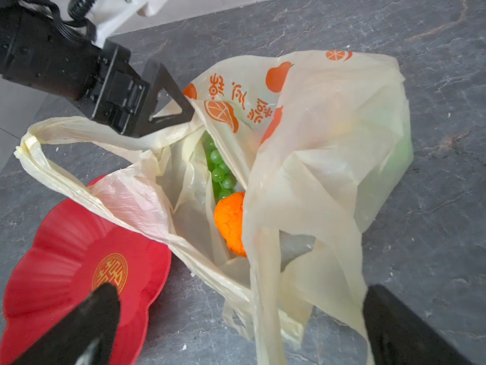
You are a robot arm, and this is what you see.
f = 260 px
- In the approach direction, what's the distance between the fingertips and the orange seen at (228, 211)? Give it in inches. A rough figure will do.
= 7
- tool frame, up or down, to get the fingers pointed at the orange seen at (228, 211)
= down
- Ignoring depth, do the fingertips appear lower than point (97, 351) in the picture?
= Nope.
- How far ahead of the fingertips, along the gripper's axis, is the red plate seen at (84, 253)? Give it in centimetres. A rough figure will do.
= 24
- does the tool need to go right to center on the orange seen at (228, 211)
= Nope.
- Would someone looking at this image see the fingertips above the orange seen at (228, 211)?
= Nope.
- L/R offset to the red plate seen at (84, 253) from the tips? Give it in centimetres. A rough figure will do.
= left 24
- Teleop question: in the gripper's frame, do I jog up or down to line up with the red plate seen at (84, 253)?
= down
